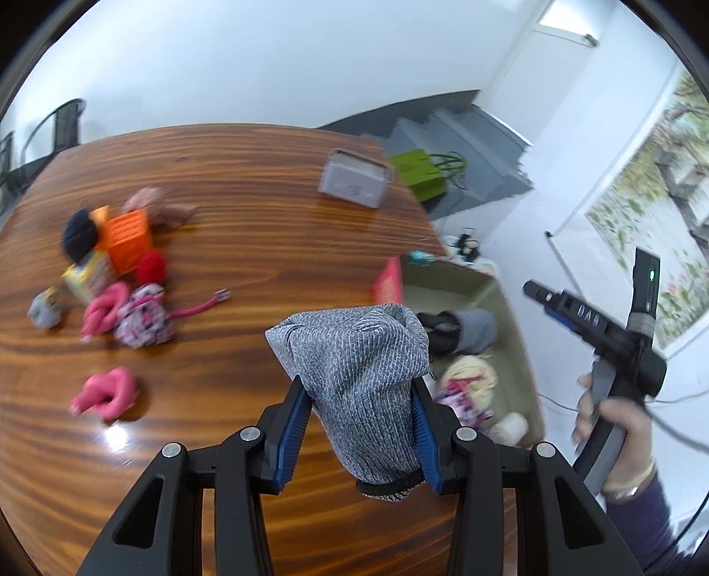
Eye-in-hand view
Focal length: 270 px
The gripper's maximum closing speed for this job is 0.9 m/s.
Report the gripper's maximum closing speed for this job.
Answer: The maximum closing speed is 0.9 m/s.
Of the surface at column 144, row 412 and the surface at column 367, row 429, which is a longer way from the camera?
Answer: surface at column 144, row 412
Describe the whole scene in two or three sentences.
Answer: A black two-jawed gripper holds a grey knitted item above a shiny brown wooden table. Colourful soft items and an orange block are grouped on the left, while an open box with fabric items inside sits on the right. A hand holds a black device at the right edge, and grey stairs are visible in the background.
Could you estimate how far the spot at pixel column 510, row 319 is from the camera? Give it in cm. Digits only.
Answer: 33.0
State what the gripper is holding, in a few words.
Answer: A grey knitted fabric item
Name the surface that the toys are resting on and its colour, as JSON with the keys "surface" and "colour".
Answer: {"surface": "wooden table", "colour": "brown"}
